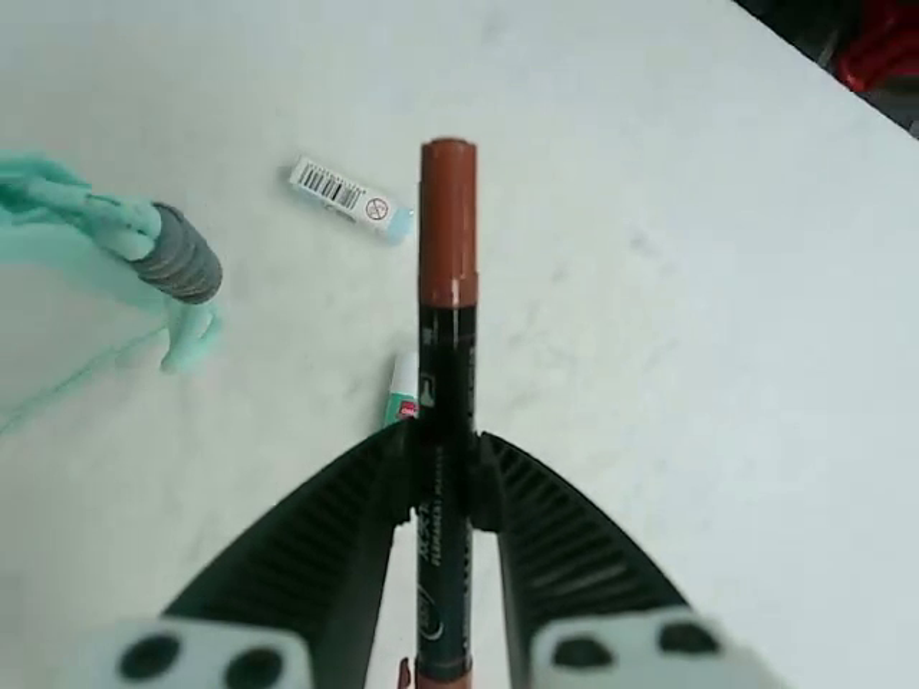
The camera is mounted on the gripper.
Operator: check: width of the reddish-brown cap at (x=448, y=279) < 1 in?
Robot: yes
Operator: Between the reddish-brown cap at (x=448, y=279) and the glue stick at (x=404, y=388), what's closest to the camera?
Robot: reddish-brown cap
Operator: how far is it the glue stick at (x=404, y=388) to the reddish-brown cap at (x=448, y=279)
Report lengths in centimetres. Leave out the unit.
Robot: 19.2
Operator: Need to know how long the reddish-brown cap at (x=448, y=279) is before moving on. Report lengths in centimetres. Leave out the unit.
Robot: 2.9
